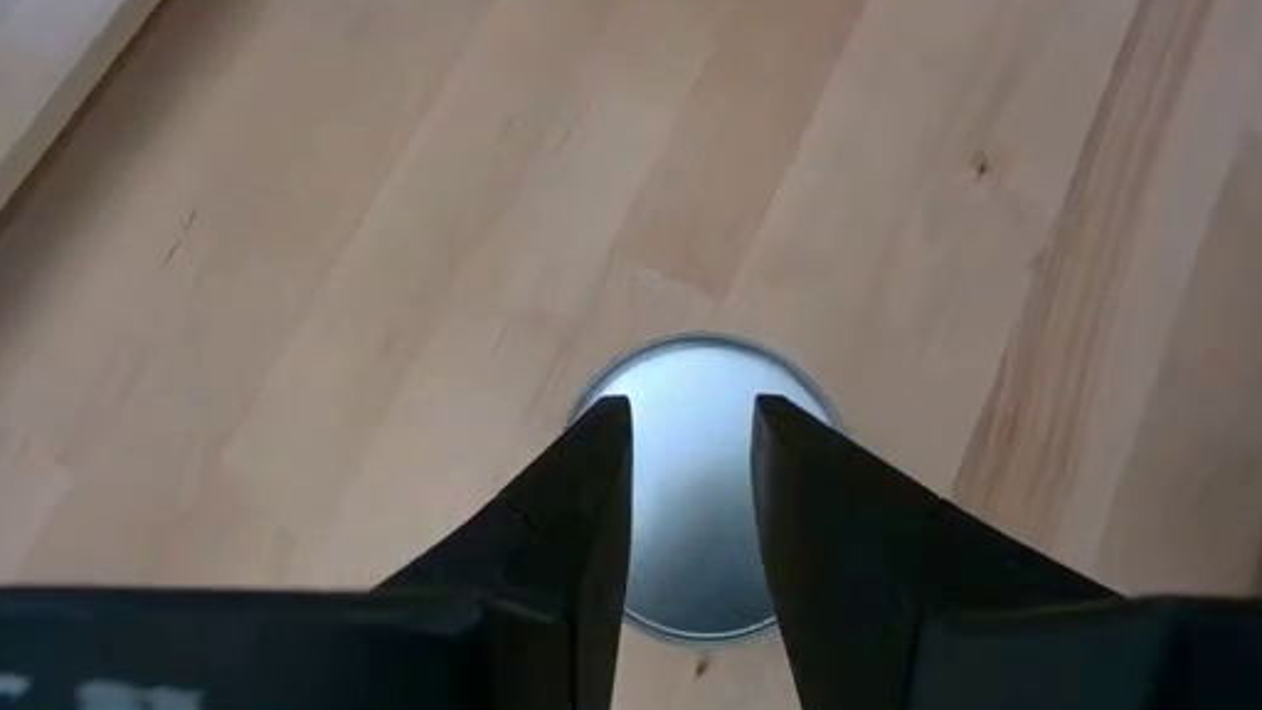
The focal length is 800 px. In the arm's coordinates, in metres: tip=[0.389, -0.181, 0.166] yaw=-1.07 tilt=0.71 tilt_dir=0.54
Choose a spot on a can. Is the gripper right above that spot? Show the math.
Can: at (679, 481)
Where the gripper would land: (673, 483)
Error right in the picture ≈ 0.001 m
Error up in the picture ≈ 0.000 m
Picture right, in the arm's axes = (cos(yaw), sin(yaw)) = (cos(-1.07), sin(-1.07)) = (0.480, -0.877)
Picture up, in the arm's axes = (-sin(yaw), cos(yaw)) = (0.877, 0.480)
Move = error right * picture right + error up * picture up = 0.001 * (0.480, -0.877) + 0.000 * (0.877, 0.480) = (0.000, -0.001) m
Goal = tip + move = (0.389, -0.181) + (0.000, -0.001) = (0.389, -0.182) m
Length of the move = sqrt(0.000^2 + (-0.001)^2) = 0.001 m
Lined up (within 0.02 m)? 0.001 < 0.02, so yes
